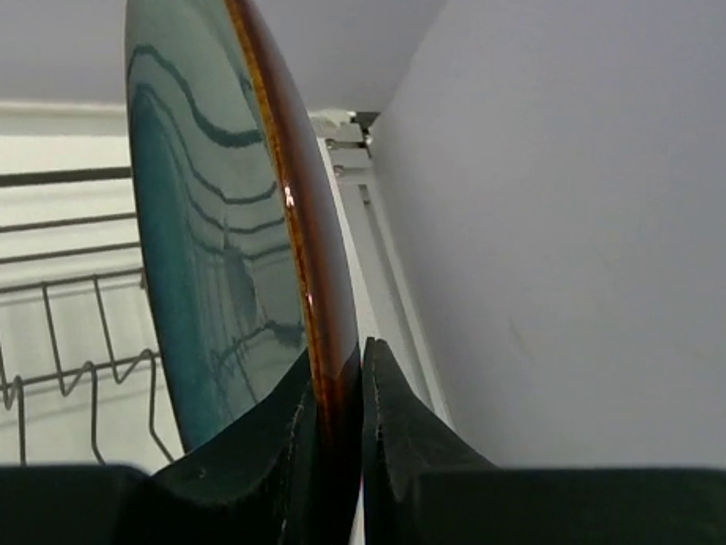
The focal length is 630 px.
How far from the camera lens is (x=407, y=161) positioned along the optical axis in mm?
554

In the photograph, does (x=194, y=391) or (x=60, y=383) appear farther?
(x=60, y=383)

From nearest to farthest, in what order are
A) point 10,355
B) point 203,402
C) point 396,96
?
point 203,402 < point 10,355 < point 396,96

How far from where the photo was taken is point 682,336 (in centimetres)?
32.6

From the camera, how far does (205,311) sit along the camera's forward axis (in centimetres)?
23.2

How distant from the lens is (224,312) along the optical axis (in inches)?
8.58

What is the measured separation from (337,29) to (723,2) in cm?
28.2

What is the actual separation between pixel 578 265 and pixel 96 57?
368 millimetres

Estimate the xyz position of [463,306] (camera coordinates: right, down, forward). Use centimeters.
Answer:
(8.0, 2.7, 49.5)

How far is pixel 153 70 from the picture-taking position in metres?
0.207

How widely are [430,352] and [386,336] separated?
0.043 meters

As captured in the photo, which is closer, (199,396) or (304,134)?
(304,134)

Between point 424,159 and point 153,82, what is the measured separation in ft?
1.131

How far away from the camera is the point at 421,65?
1.721 feet

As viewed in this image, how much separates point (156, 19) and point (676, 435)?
32.1 cm

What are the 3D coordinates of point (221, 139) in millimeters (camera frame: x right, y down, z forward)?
(-42, -40, 186)

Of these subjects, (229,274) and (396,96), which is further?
(396,96)

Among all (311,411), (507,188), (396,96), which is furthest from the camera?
(396,96)

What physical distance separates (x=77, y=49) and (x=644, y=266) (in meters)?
0.405

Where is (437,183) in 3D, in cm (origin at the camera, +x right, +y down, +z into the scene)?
(6.1, -7.4, 51.7)

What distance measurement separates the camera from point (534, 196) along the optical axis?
41.6 centimetres

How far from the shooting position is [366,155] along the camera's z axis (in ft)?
1.944

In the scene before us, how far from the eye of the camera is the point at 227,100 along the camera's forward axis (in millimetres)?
174
